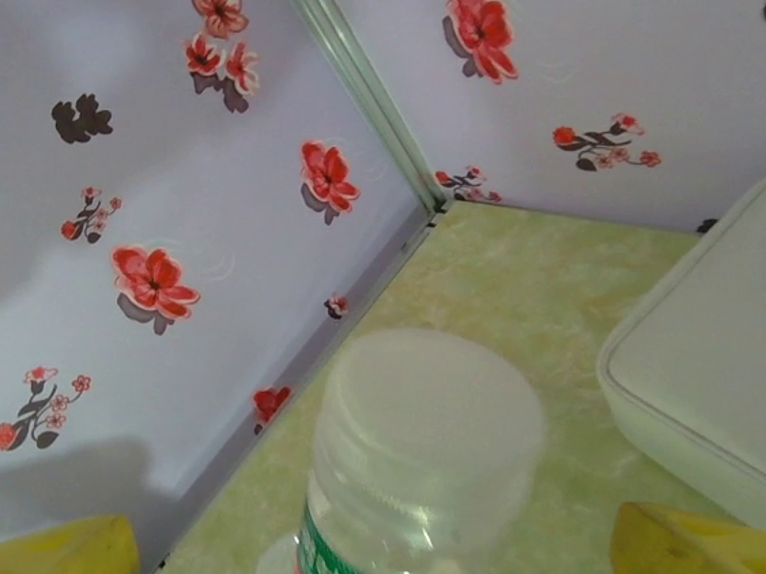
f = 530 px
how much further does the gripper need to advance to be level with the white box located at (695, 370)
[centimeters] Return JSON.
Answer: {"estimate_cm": 25.7}
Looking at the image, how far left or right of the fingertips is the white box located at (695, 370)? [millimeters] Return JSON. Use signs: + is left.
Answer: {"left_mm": -234}
